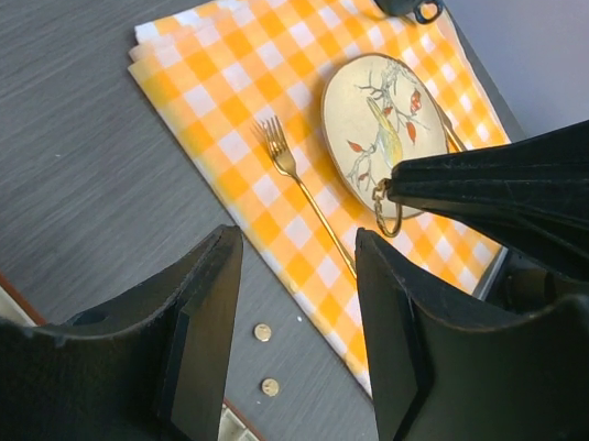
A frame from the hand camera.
What's the sideways direction that gets the gripper in line with the orange check cloth at x=237, y=61? Return JSON.
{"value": "left"}
Which side should the gripper move toward to increase its distance from the bird plate at x=382, y=121? Return JSON.
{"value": "left"}
Is 40 cm forward too far, in the sense that the gripper's fingertips would go past the orange check cloth at x=237, y=61? Return JSON.
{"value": true}
